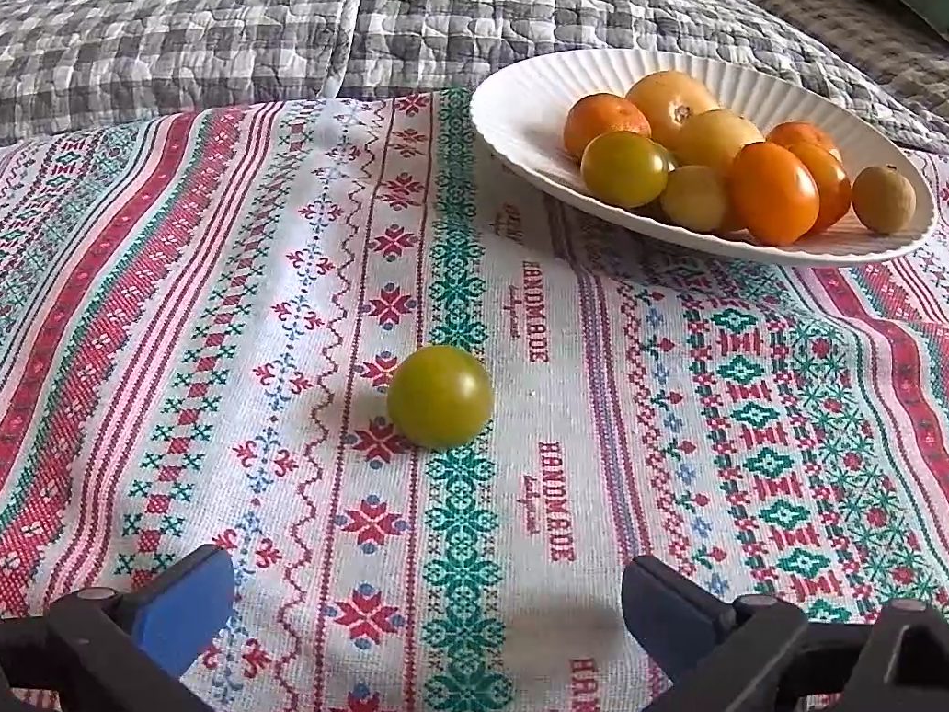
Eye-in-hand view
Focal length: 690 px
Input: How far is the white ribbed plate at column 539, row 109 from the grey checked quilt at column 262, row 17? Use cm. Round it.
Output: 18 centimeters
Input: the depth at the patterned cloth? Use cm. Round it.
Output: 19 centimeters
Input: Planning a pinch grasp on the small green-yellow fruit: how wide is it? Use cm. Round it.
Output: 3 centimeters
